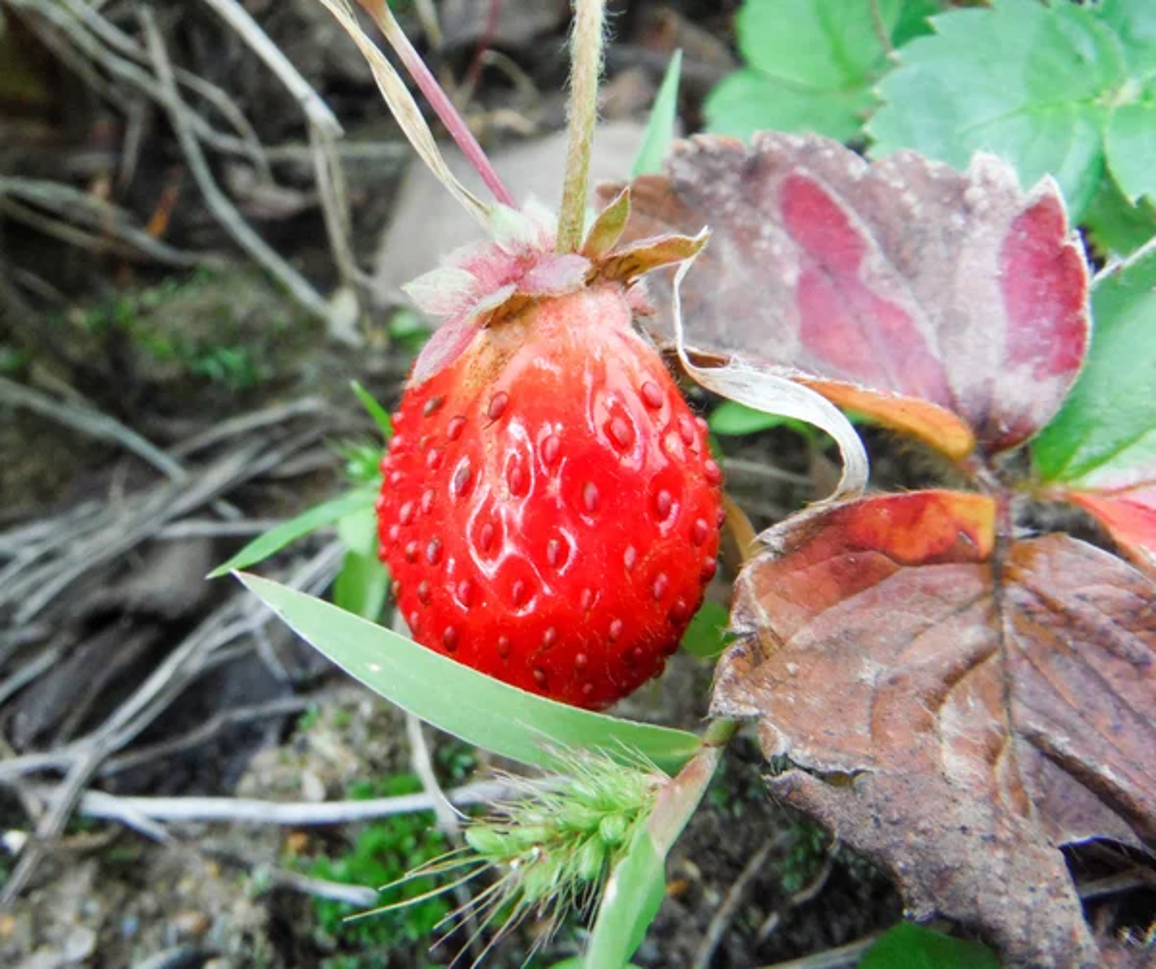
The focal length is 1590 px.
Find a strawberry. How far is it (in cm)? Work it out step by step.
Position in the image: (548, 472)
Edges: (532, 222), (563, 700)
Size in the image = sqrt((563 - 532)**2 + (700 - 222)**2) = 479 px
Actual size ~ 3.5 cm
Depth = focal length * actual size / size in the image = 1590 * 3.5 / 479 = 11.6 cm
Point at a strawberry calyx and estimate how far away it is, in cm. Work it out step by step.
Position in the image: (532, 274)
Edges: (420, 309), (706, 232)
Size in the image = sqrt((706 - 420)**2 + (309 - 232)**2) = 296 px
Actual size ~ 2.2 cm
Depth = focal length * actual size / size in the image = 1590 * 2.2 / 296 = 11.8 cm
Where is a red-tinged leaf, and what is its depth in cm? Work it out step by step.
Position in the image: (881, 280)
Edges: (634, 187), (1081, 357)
Size in the image = sqrt((1081 - 634)**2 + (357 - 187)**2) = 478 px
Actual size ~ 3.9 cm
Depth = focal length * actual size / size in the image = 1590 * 3.9 / 478 = 13.0 cm
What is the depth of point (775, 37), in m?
0.16
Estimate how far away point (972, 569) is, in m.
0.12
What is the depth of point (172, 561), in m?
0.17
